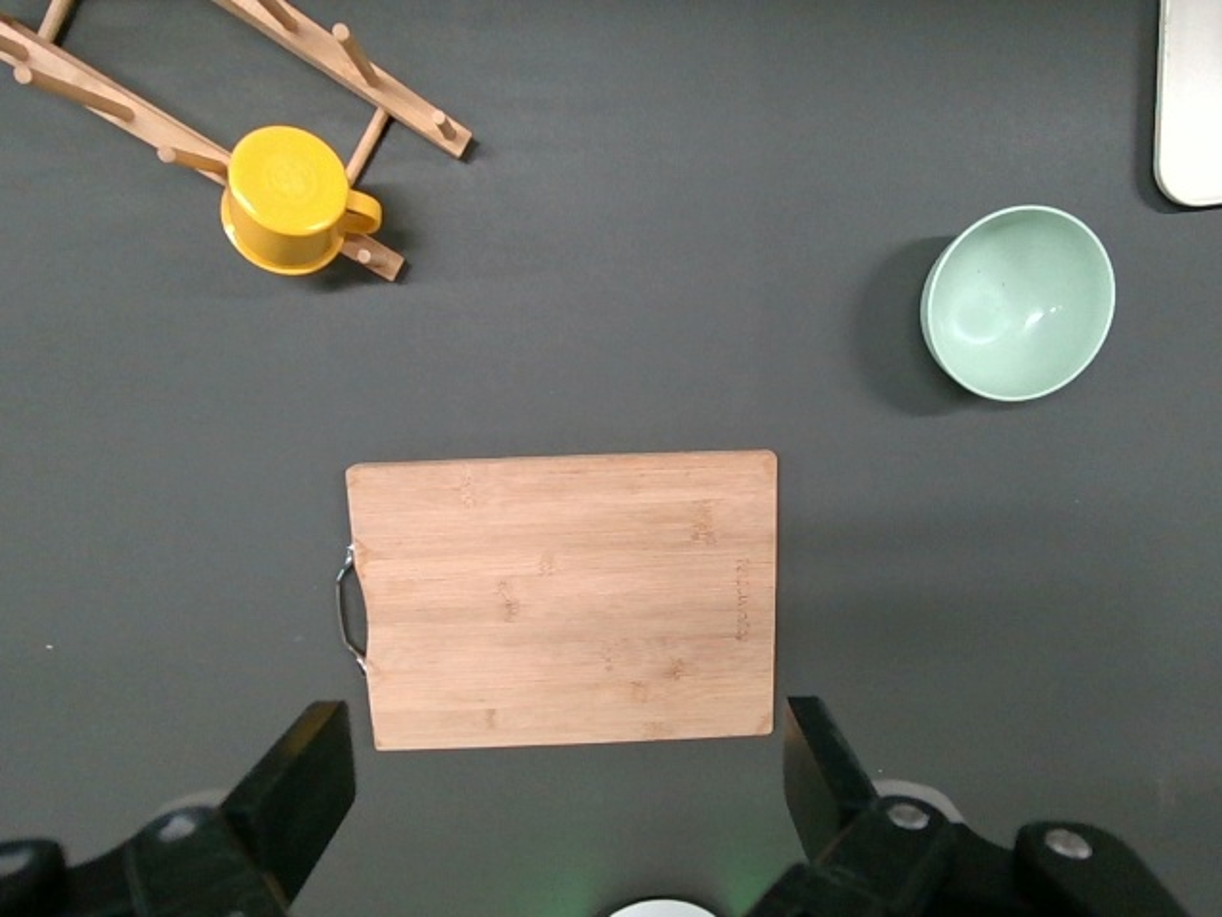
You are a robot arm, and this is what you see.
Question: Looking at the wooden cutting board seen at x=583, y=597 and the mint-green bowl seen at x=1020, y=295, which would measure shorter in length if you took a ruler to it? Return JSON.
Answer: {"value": "mint-green bowl"}

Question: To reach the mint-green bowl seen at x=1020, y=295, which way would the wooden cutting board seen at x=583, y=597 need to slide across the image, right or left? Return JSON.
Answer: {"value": "right"}

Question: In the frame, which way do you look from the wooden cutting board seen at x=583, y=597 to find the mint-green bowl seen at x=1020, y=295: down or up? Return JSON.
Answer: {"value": "up"}

